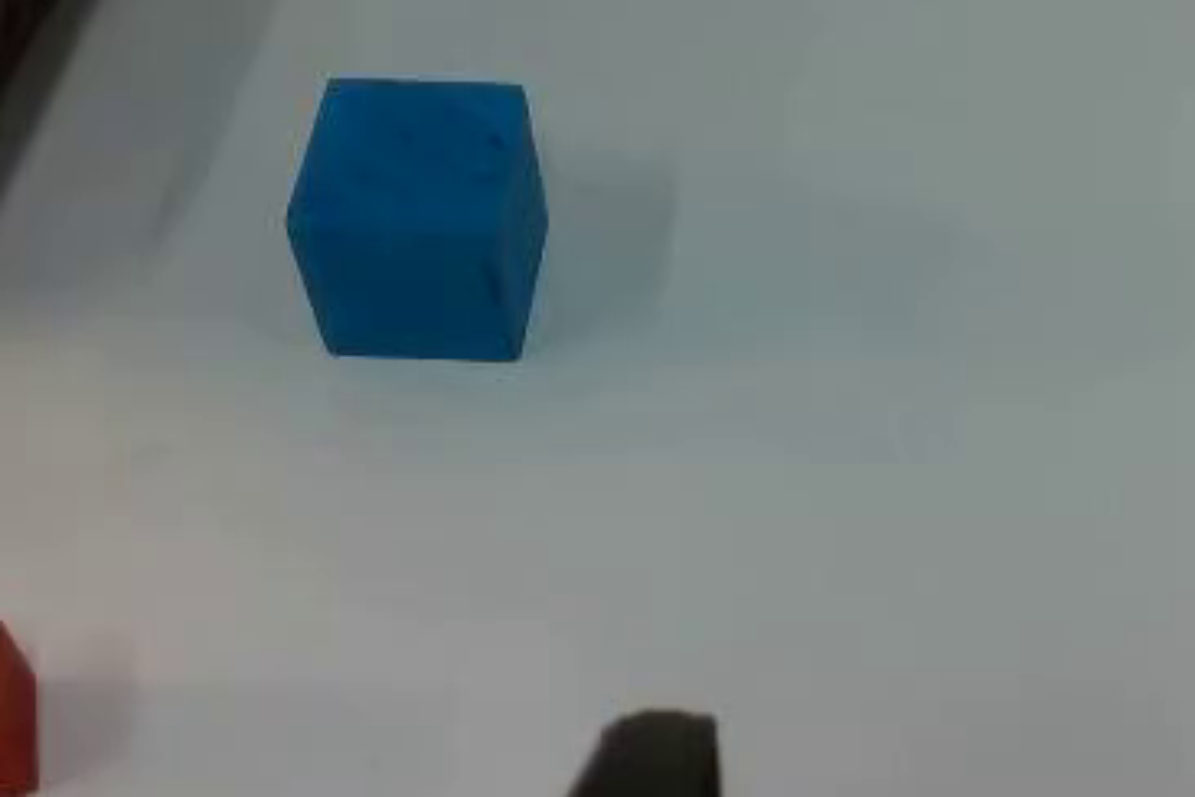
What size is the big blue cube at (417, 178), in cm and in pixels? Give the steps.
Actual span ≈ 6.8 cm
Edge pixels: (411, 356), (421, 82)
Span in pixels = √((421 - 411)² + (356 - 82)²) = 274 px
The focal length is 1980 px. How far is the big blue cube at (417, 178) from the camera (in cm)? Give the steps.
Distance from the camera = focal length · actual span / span in pixels = 1980 · 6.8 / 274 = 49.1 cm
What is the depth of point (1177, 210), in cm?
53.0
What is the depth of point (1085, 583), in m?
0.455
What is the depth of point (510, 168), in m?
0.477
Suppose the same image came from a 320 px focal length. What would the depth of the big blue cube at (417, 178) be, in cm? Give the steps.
Distance from the camera = focal length · actual span / span in pixels = 320 · 6.8 / 274 = 7.9 cm
